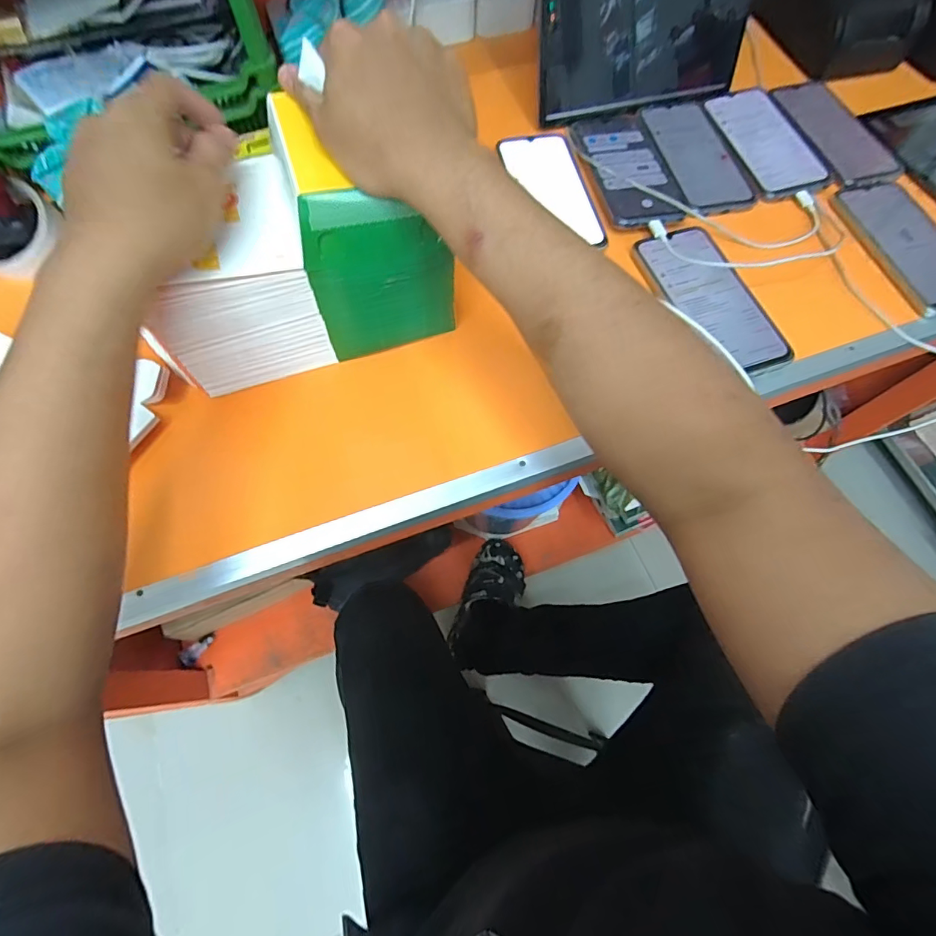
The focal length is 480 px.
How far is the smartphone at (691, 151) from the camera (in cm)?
52.4
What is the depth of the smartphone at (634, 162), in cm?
50.4
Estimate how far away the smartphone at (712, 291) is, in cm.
43.7
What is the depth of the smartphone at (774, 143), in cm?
53.1
